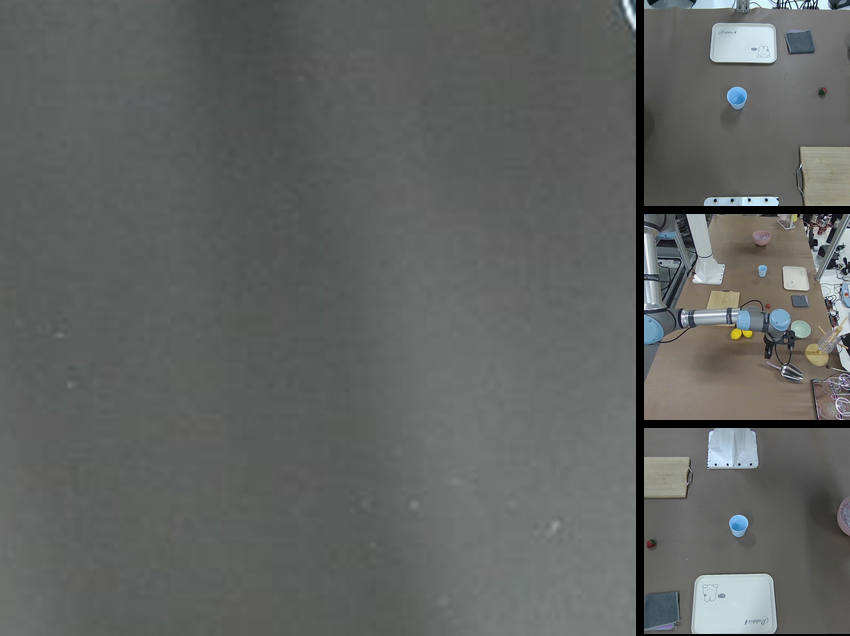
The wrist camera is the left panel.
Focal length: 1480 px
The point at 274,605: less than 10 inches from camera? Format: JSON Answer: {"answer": false}
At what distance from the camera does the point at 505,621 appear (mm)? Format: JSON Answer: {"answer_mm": 349}
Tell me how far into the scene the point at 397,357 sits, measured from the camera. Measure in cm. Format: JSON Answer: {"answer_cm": 35.0}
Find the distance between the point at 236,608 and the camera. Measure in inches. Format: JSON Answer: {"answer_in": 14.2}
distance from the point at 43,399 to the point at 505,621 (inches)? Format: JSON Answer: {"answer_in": 4.8}
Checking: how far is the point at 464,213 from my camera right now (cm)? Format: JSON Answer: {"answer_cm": 34.5}
